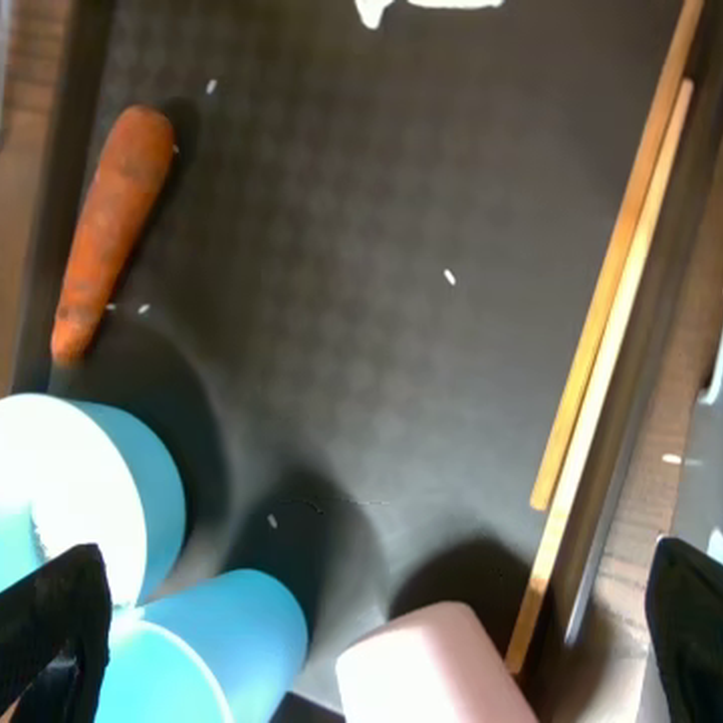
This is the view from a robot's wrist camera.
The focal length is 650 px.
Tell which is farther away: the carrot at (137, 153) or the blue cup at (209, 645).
The carrot.

